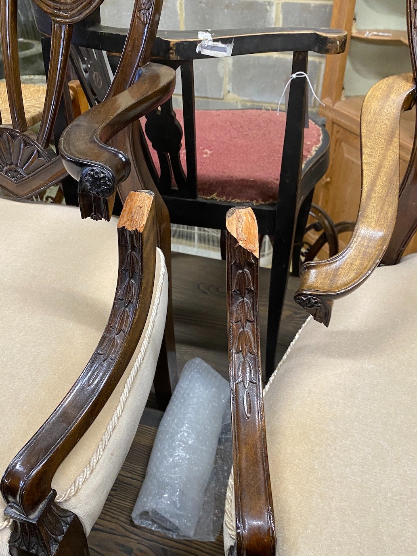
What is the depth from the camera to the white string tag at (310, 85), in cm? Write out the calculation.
Opposite edges: (277, 105), (325, 105)
Real span across the view ≈ 7.6 cm
Apparent span = 325 - 277 = 48 px
Focal length ≈ 470 px
Depth = focal length × real span / apparent span = 470 × 7.6 / 48 = 74.4 cm
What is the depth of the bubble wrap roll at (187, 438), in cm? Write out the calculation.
Opposite edges: (220, 374), (170, 537)
Real span across the view ≈ 32.7 cm
Apparent span = √((220 - 170)² + (537 - 374)²) = 170 px
Depth = focal length × real span / apparent span = 470 × 32.7 / 170 = 90.4 cm
